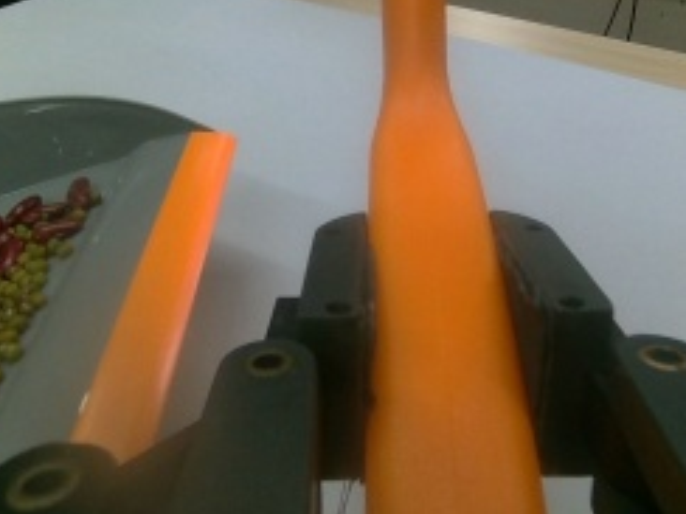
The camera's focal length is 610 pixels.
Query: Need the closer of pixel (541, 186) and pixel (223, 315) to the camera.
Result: Pixel (223, 315).
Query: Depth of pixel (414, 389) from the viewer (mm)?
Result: 81 millimetres.
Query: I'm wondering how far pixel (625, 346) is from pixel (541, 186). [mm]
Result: 214 millimetres.
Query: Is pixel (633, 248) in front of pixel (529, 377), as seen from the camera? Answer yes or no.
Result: No.
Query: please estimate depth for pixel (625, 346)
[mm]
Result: 72 millimetres.
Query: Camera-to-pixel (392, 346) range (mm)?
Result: 86 millimetres.
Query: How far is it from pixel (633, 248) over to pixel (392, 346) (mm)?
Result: 190 millimetres.
